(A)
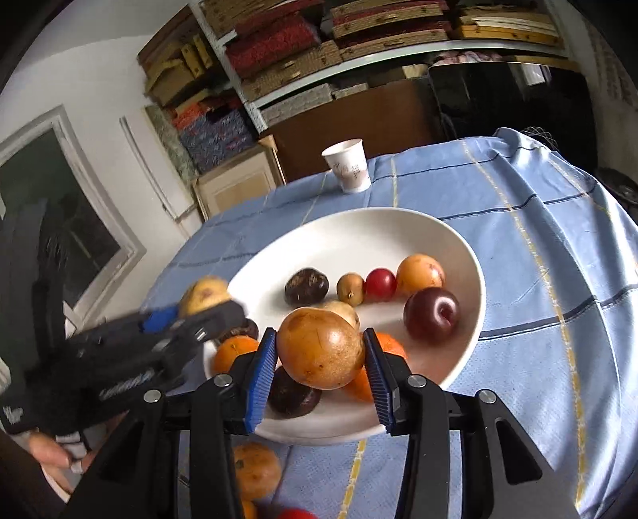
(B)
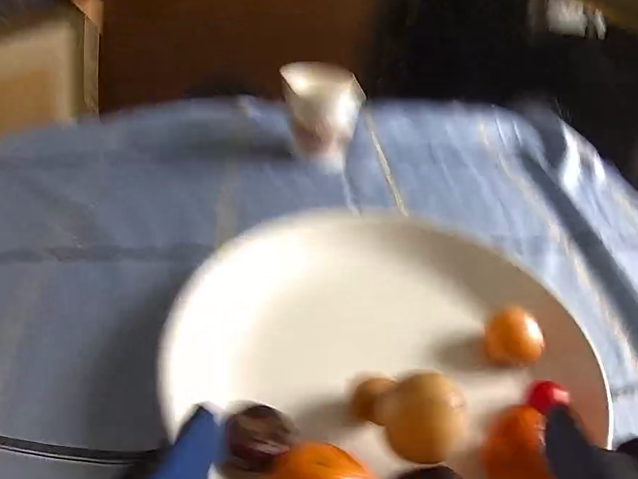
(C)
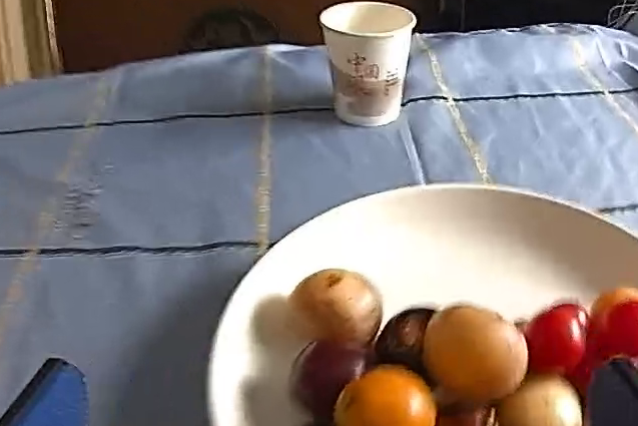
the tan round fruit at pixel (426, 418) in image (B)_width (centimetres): 4.3
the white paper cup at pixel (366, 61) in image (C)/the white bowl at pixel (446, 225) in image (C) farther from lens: white paper cup
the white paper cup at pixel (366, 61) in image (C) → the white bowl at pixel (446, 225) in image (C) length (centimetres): 15.4
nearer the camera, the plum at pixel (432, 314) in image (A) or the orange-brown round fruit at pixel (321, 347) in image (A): orange-brown round fruit
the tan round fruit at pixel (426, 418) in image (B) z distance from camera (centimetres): 20.1
